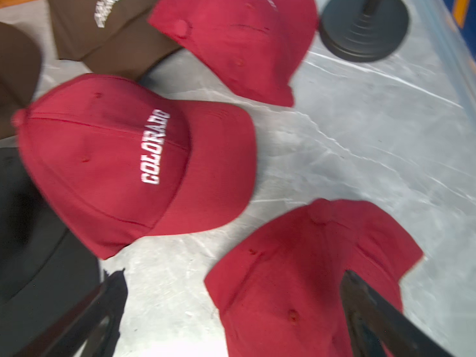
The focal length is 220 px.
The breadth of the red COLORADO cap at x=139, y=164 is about 0.229 m.
